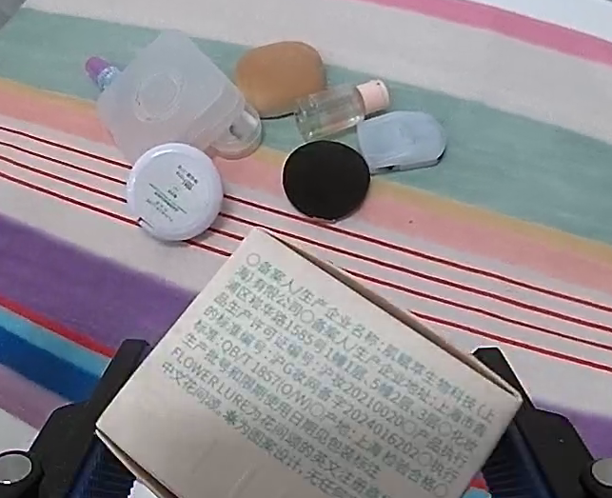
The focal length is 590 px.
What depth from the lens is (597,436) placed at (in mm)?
281

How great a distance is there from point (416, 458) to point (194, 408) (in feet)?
0.11

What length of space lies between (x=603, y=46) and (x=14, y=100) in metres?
0.48

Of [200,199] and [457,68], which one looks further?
[457,68]

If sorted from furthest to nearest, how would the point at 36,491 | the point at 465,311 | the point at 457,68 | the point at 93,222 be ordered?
the point at 457,68 > the point at 93,222 > the point at 465,311 > the point at 36,491

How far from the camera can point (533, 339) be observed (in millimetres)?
310

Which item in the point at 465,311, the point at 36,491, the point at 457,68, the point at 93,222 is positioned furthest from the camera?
the point at 457,68

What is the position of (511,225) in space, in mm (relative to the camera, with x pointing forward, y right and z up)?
(345, 126, 13)

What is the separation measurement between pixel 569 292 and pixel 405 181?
123 mm

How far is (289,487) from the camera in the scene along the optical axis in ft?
0.25

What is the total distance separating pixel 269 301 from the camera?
87mm

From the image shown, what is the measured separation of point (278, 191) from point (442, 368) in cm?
28.7

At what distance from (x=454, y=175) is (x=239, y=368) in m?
0.30

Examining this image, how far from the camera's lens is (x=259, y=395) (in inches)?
3.23

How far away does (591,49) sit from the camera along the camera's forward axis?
1.360 feet

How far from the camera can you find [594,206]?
1.143 feet

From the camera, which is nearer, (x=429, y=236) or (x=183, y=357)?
(x=183, y=357)

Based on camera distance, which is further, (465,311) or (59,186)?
(59,186)

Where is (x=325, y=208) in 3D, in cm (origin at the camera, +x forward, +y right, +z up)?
(34.9, 1.2, 2.4)

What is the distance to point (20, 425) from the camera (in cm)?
29.6

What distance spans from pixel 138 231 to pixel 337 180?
0.13 metres

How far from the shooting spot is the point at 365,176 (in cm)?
35.3

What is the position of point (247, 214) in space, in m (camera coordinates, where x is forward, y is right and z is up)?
(0.355, -0.035, 0.021)
